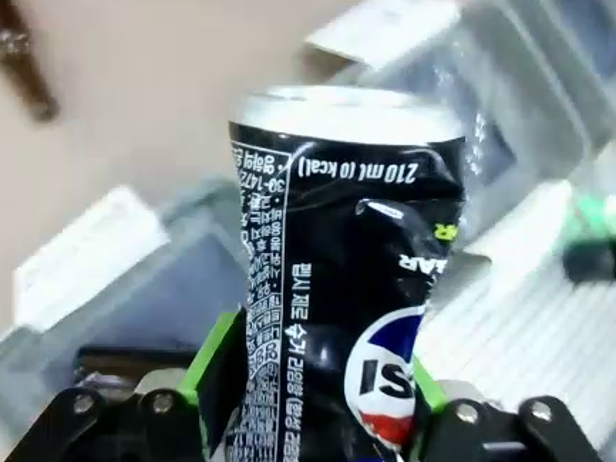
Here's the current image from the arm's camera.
### How far does the camera sit from the dark blue Pepsi can seen at (344, 225)? (in m)
The dark blue Pepsi can seen at (344, 225) sits about 0.101 metres away.

### Any idea how far the dark blue Pepsi can seen at (344, 225) is from point (224, 80)? (in m)
Estimated: 0.428 metres.

### Tell me the distance between the camera and point (350, 449). (in m)
It's 0.115 metres away.

### Please give distance of point (350, 449) from point (177, 110). (in m)
The distance is about 0.416 metres.

### Guess how far point (133, 358) is from the lens. (in m)
Roughly 0.401 metres.

